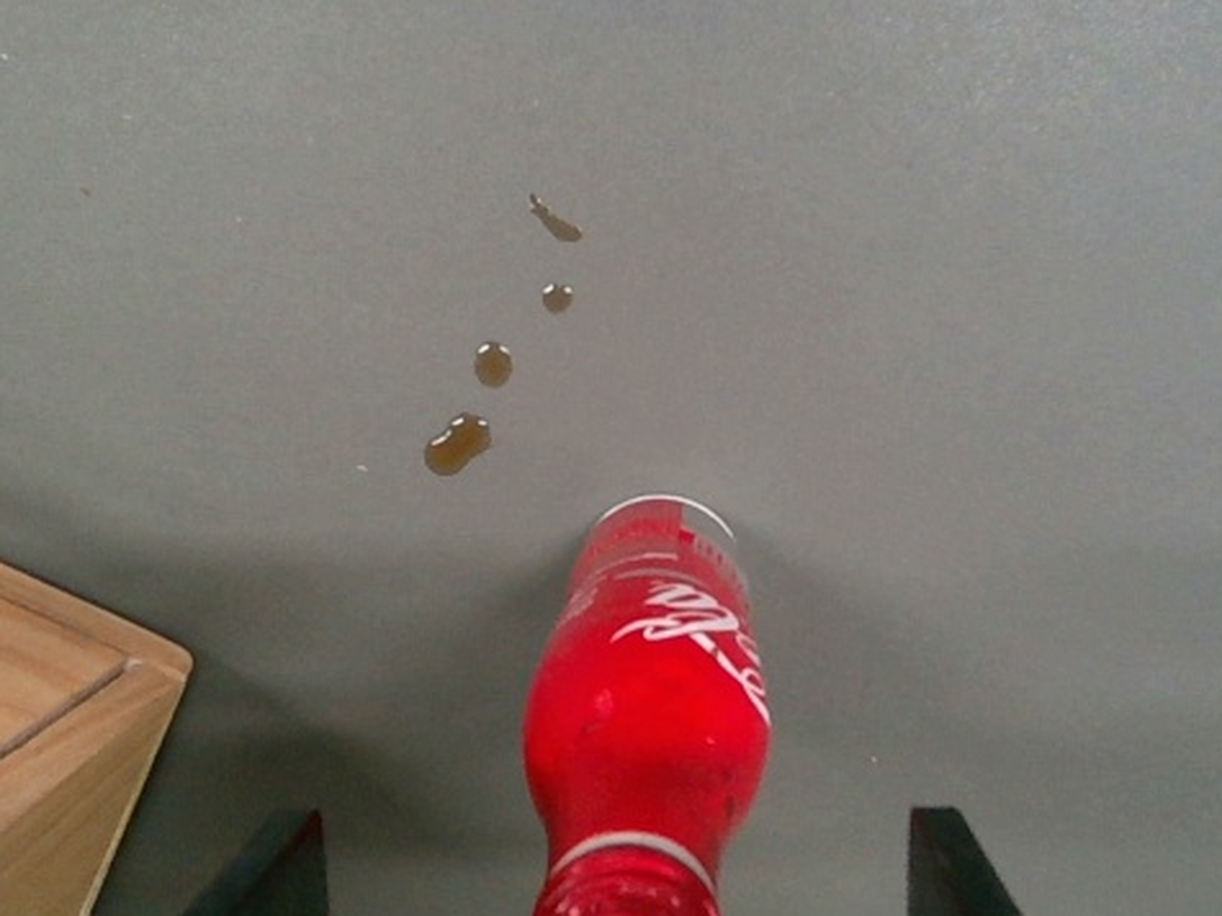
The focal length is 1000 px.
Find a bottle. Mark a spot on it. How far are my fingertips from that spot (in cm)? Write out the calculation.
Where the fingertips would meet: pixel (606, 828), depth ≈ 15.5 cm
Bottle: pixel (652, 747), depth ≈ 17.8 cm
Forward = object depth - fingertip depth = 17.8 - 15.5 = 2.3 cm
Right of the fingertips ≈ 0.7 cm
Down from the fingertips ≈ -0.7 cm
Total distance = sqrt(forward^2 + right^2 + down^2) = sqrt(2.3^2 + 0.7^2 + (-0.7)^2) = 2.5 cm
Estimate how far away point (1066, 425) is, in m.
0.305
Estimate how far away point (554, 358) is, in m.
0.299
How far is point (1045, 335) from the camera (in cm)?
29.8
